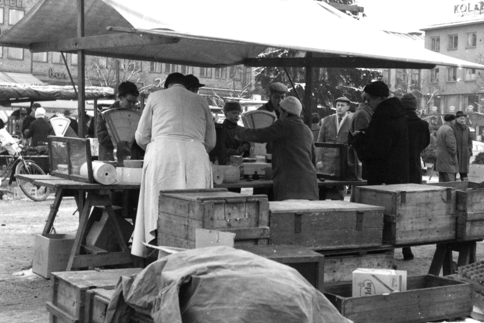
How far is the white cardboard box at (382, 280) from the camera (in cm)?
569.9
